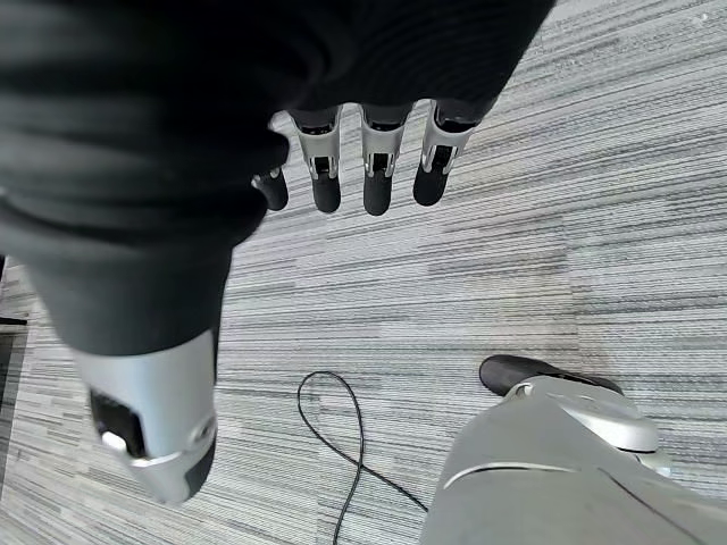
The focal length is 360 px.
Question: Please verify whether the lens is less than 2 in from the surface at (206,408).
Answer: no

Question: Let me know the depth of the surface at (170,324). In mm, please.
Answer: The camera is 61 mm from the surface at (170,324).

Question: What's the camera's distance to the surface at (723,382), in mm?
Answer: The surface at (723,382) sits about 457 mm away.

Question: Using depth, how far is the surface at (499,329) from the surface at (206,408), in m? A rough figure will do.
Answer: Roughly 0.60 m in a straight line.

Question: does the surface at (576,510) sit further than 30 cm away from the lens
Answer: no

